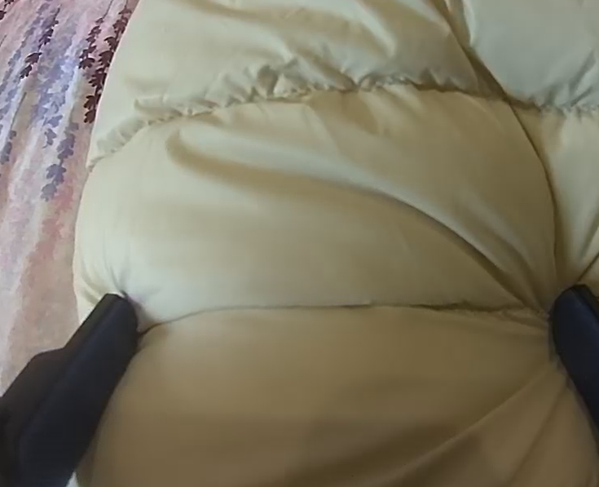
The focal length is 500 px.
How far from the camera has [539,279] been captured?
0.10 metres

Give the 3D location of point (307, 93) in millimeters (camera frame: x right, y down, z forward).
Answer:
(1, -28, 92)

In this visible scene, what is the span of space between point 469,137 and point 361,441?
58 mm

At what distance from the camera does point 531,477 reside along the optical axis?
8.0 cm

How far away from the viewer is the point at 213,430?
8.2 cm

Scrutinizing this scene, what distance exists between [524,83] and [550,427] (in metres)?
0.07

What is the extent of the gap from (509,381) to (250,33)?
0.284 feet

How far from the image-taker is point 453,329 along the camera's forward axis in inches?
3.59

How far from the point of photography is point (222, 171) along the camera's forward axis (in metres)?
0.09

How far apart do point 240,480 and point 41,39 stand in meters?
0.24

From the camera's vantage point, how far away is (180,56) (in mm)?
101

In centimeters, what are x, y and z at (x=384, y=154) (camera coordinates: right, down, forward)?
(1.5, -1.6, 8.6)

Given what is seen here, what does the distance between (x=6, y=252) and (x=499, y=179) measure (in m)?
0.17

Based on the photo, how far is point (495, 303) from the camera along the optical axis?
95mm

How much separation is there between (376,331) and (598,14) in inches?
2.91

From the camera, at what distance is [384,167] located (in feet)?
0.28

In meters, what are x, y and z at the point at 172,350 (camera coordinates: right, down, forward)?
(-0.025, 0.021, 0.094)

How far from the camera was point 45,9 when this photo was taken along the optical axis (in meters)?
0.24
